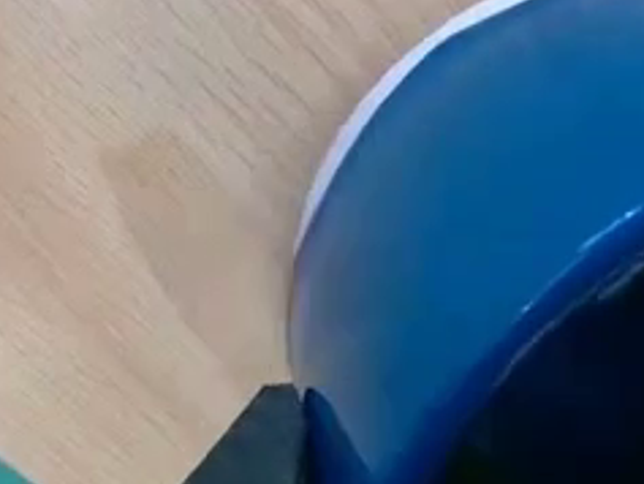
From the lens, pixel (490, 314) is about 7.3 centimeters away.
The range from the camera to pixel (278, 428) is 9.0 centimeters.
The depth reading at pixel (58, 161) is 15.3 centimeters.
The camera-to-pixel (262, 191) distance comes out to 16.0 centimeters.
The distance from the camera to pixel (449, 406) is 7.2 centimeters.
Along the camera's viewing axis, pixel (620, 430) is 14.8 centimeters out.
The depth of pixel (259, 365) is 17.8 centimeters.
